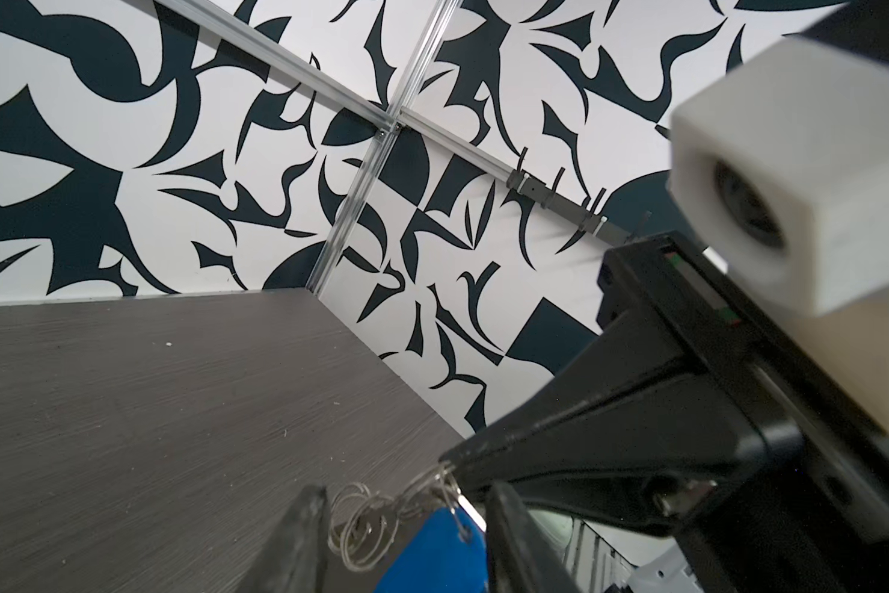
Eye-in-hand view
Pointing the fingers straight at the blue tag calls for a shift of 0.9 centimetres to the right and 2.7 centimetres down.
